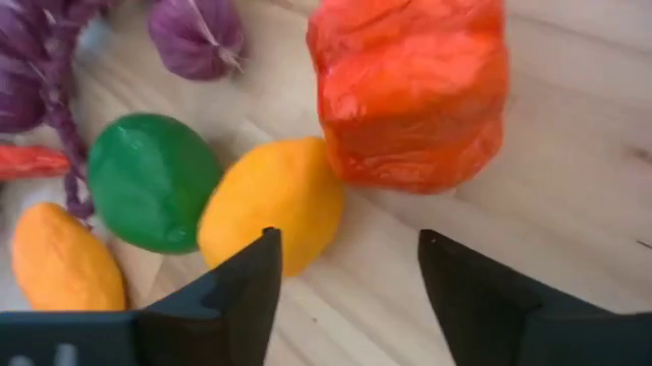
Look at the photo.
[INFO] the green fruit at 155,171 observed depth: 15.9 cm
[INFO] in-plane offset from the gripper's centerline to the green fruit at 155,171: 9.2 cm to the left, 0.7 cm up
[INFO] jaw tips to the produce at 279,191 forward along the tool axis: 2.4 cm
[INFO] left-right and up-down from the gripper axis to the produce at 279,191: 2.8 cm to the left, 0.8 cm up
